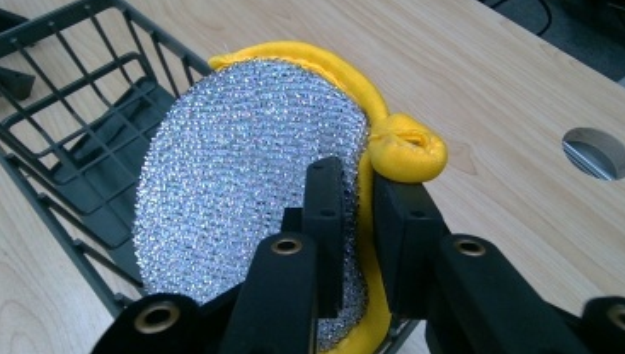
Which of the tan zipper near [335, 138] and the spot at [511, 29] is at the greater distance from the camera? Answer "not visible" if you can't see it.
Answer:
not visible
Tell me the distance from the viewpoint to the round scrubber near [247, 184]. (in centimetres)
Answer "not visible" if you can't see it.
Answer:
Somewhere near 10 cm.
